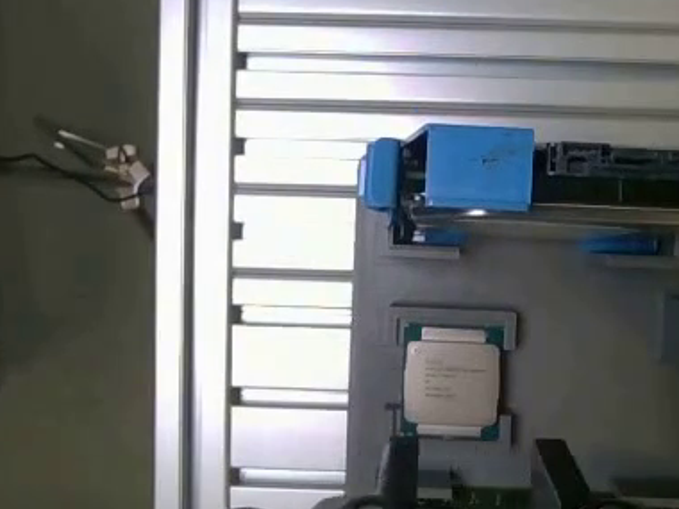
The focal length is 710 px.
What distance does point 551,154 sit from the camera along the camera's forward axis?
0.173 metres

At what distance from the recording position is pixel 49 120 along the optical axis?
1.201m

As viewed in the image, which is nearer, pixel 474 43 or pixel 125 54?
pixel 474 43

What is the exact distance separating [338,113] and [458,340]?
0.120 m

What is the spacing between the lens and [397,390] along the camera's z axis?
32.6 centimetres

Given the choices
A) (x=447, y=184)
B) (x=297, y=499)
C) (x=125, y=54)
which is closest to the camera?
(x=447, y=184)

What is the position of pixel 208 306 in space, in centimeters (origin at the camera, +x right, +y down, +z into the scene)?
(-6.2, 2.5, 34.7)

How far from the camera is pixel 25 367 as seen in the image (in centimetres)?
123.7

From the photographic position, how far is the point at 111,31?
1177 mm

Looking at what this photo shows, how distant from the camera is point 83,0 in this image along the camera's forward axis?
1.183 m

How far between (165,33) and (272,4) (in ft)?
0.171

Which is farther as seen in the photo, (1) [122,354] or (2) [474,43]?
(1) [122,354]

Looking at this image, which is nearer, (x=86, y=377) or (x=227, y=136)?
(x=227, y=136)

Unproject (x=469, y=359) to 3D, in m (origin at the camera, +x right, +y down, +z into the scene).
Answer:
(0.058, 0.047, 0.310)

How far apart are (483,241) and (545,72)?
0.085 metres

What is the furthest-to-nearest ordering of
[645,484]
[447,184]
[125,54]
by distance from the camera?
1. [125,54]
2. [645,484]
3. [447,184]

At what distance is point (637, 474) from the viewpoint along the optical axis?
1.029ft

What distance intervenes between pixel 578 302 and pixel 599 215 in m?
0.146

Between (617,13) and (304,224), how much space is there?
17.6 cm

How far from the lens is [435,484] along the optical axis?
1.006 ft

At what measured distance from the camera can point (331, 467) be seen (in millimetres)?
341

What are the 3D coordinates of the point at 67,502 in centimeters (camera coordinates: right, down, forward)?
(-45.9, 42.3, 123.8)

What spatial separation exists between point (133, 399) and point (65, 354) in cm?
13.7
